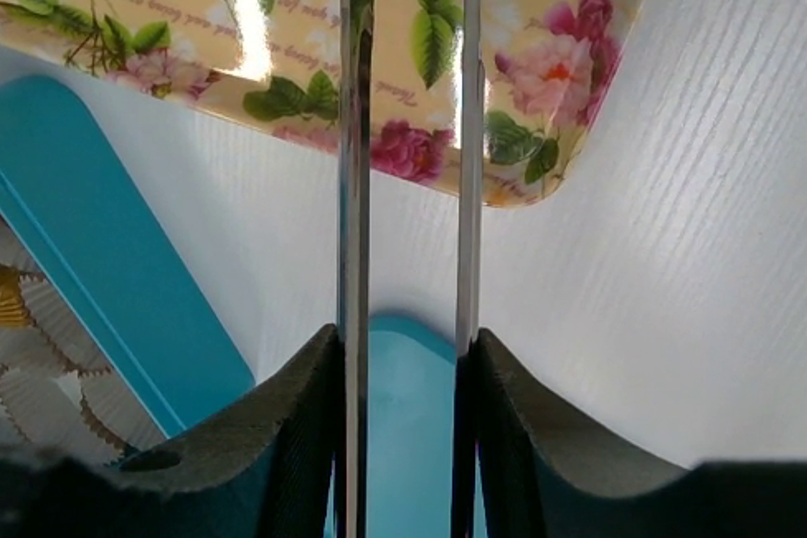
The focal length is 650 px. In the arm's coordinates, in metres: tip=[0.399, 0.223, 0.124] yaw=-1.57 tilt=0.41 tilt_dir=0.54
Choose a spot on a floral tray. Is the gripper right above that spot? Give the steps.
Floral tray: pixel (235, 40)
Where the gripper would land: (469, 182)
Gap right in the picture ≈ -0.087 m
Gap up in the picture ≈ 0.043 m
Picture right, in the arm's axes = (cos(yaw), sin(yaw)) = (cos(-1.57), sin(-1.57)) = (0.001, -1.000)
Picture up, in the arm's axes = (-sin(yaw), cos(yaw)) = (1.000, 0.001)
Move = gap right × picture right + gap up × picture up = -0.087 × (0.001, -1.000) + 0.043 × (1.000, 0.001) = (0.043, 0.087) m
Target = tip + move = (0.399, 0.223) + (0.043, 0.087) = (0.442, 0.310) m
Length of the move = √(0.043² + 0.087²) = 0.097 m
Lined up (within 0.02 m)? 0.097 ≥ 0.02, so no
